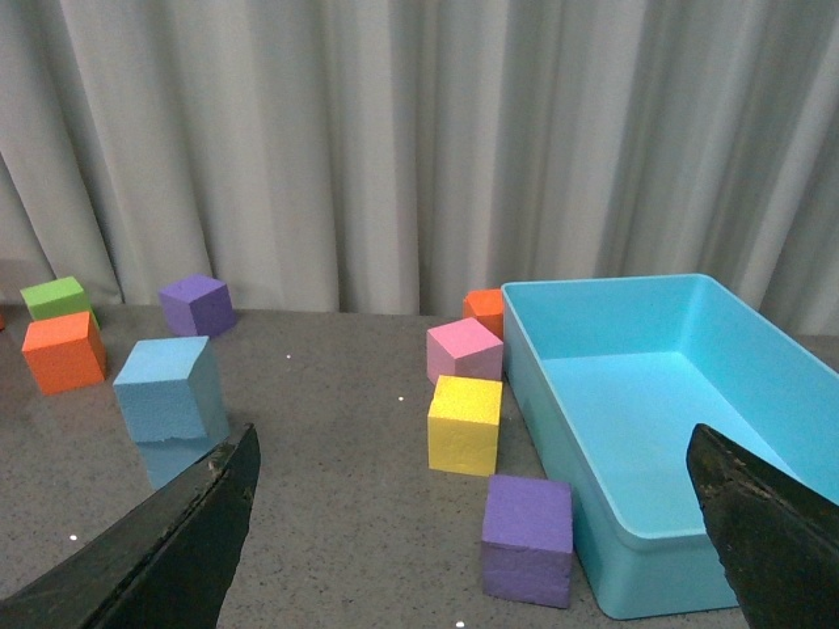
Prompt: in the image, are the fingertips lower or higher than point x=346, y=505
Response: higher

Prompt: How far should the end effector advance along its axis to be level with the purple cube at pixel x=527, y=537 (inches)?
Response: 5.7

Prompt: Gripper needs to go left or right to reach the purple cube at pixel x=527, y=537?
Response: right

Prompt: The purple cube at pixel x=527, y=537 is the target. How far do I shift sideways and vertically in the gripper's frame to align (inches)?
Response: right by 2.4, down by 8.6

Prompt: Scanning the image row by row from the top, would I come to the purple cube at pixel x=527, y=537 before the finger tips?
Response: no

